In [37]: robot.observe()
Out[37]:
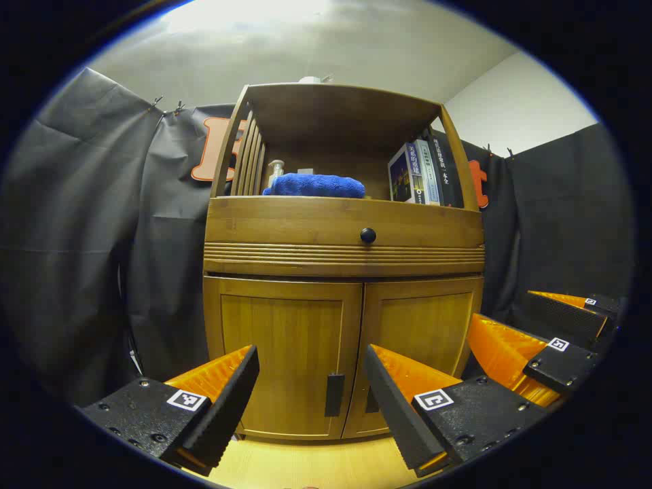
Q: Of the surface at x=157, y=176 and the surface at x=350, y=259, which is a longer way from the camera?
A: The surface at x=157, y=176.
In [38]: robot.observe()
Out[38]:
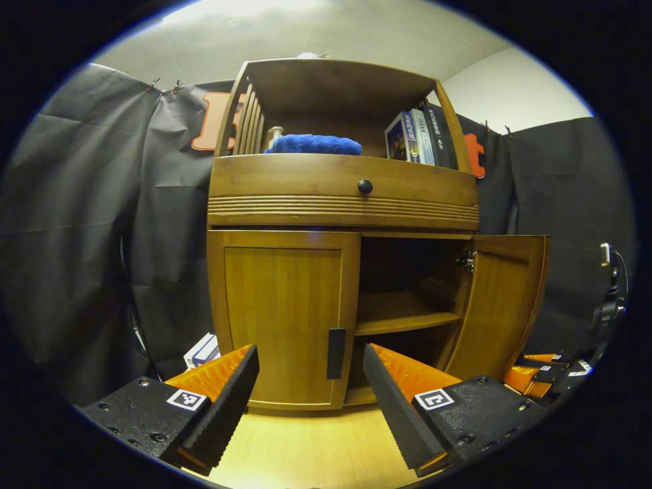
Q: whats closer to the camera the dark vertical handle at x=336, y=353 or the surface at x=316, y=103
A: The dark vertical handle at x=336, y=353.
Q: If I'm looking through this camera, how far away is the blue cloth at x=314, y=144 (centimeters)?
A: 36.7 centimeters.
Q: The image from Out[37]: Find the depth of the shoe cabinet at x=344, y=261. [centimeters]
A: 33.6 centimeters.
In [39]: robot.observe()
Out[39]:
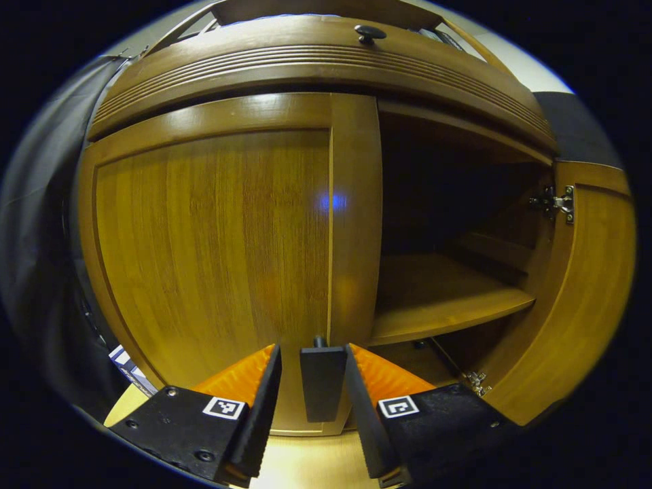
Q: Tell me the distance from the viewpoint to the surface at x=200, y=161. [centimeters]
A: 11.0 centimeters.
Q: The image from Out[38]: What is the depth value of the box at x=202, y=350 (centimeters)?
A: 40.0 centimeters.
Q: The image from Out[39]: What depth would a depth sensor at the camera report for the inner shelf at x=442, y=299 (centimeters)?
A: 21.8 centimeters.
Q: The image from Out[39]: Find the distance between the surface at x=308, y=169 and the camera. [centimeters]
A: 12.0 centimeters.
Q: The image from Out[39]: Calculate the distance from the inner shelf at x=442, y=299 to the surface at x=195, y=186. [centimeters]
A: 26.4 centimeters.
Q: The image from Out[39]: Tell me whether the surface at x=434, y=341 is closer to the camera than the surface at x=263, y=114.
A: No.
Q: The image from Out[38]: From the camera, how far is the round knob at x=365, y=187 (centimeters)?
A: 33.7 centimeters.
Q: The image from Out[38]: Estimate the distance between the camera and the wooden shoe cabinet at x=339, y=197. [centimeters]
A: 34.7 centimeters.
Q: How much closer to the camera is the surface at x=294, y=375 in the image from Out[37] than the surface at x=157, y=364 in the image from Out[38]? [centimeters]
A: 18.5 centimeters.
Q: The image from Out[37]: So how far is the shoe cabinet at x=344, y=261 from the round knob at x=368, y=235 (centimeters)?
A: 5.8 centimeters.
